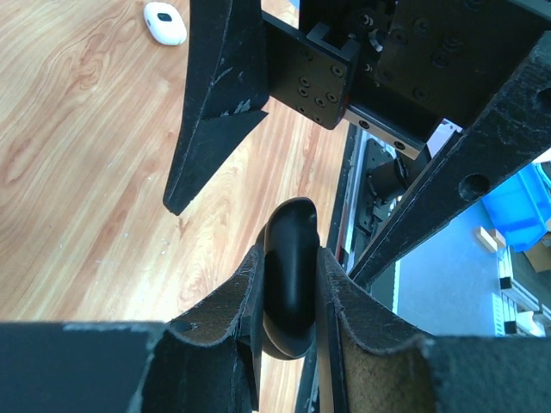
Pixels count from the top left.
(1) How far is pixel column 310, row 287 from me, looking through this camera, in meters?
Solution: 0.139m or so.
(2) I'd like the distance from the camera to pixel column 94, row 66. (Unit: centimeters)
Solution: Its depth is about 41.3cm.
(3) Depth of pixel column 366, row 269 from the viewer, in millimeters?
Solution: Maybe 139mm.
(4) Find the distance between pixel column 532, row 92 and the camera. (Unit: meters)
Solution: Around 0.090m.
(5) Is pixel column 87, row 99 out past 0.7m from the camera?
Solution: No
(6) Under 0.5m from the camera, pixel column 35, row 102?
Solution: Yes
